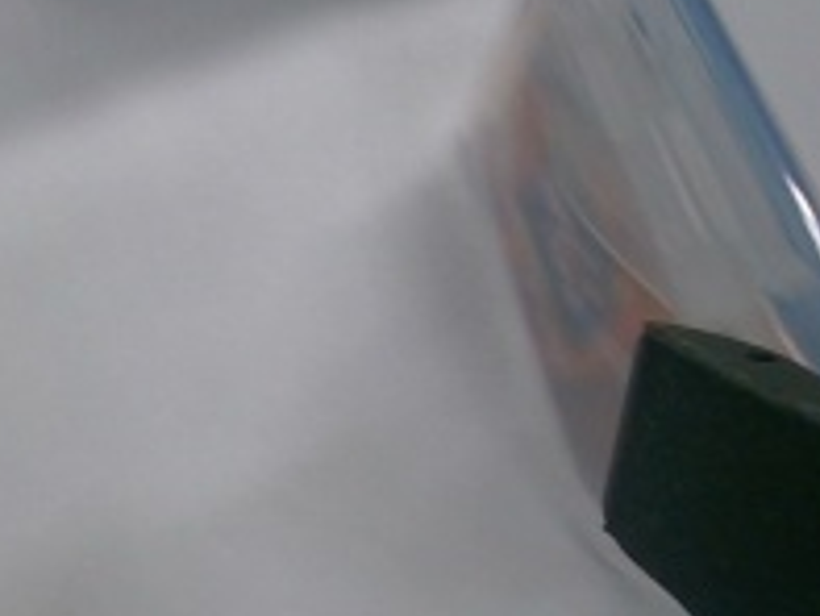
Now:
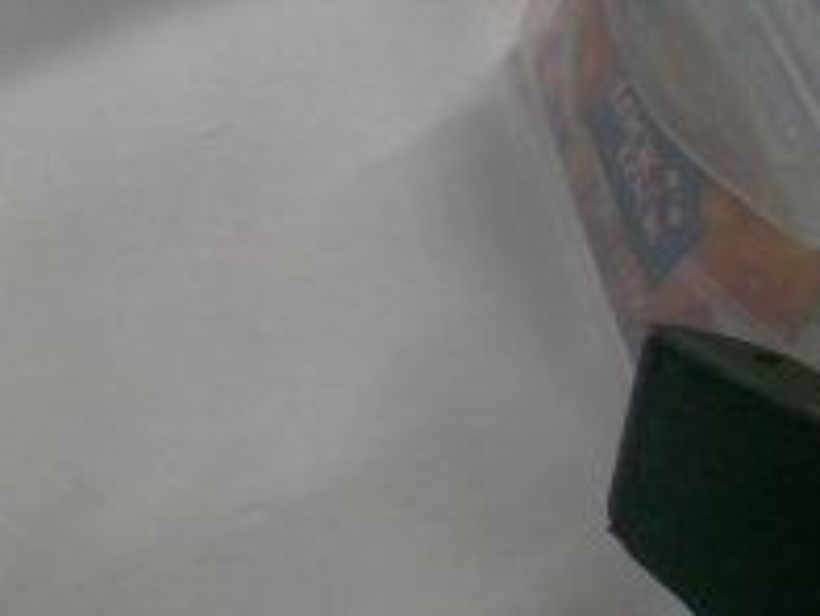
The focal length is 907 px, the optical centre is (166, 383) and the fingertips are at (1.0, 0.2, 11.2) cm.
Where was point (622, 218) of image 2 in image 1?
[551, 294]
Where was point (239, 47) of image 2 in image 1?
[218, 122]
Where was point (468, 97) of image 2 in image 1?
[421, 177]
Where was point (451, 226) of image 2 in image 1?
[406, 294]
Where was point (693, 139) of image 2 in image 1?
[605, 229]
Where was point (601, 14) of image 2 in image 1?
[534, 112]
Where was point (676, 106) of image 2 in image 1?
[592, 198]
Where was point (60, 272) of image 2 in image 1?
[54, 323]
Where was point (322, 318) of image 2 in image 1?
[294, 372]
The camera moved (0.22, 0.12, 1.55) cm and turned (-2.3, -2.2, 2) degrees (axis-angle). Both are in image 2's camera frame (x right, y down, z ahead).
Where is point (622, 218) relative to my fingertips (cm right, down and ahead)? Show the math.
Match in image 1: (551, 294)
Lens distortion: small
With the camera's turn undone = (551, 294) rotated by (2.3, 2.2, -2) degrees = (591, 241)
Shift in x = 591 - 622 = -31 px
Pixels from centre = 591 - 166 = 425 px
Depth = (focal length * move right - pixels from centre * move ahead) / shift = (907 * 0.22 - 425 * 1.55) / (-31) = (199.54 - 658.75) / (-31) = -459.21 / (-31) = 14.8 cm
Right of the camera = (x - centre x) * depth / focal length = (622 - 166) * 14.8 / 907 = 7.4 cm
Down from the camera = (y - centre y) * depth / focal length = (218 - 383) * 14.8 / 907 = -2.7 cm
From the fingertips = (right, down, depth) - fingertips = (7.4, -2.7, 14.8) - (1.0, 0.2, 11.2) = (6.4, -2.9, 3.6) cm
Between the fingers? no
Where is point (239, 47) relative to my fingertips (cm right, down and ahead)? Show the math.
Match in image 1: (218, 122)
Lens distortion: small
With the camera's turn undone = (218, 122) rotated by (2.3, 2.2, -2) degrees = (244, 79)
Shift in y = 79 - 47 = 32 px
Pixels from centre = 79 - 383 = -304 px
Depth = (focal length * move down - pixels from centre * move ahead) / shift = (907 * 0.12 - (-304) * 1.55) / 32 = (108.84 - (-471.2)) / 32 = 580.04 / 32 = 18.1 cm
Right of the camera = (x - centre x) * depth / focal length = (239 - 166) * 18.1 / 907 = 1.5 cm
Down from the camera = (y - centre y) * depth / focal length = (47 - 383) * 18.1 / 907 = -6.7 cm
From the fingertips = (right, down, depth) - fingertips = (1.5, -6.7, 18.1) - (1.0, 0.2, 11.2) = (0.5, -6.9, 6.9) cm
Between the fingers? no
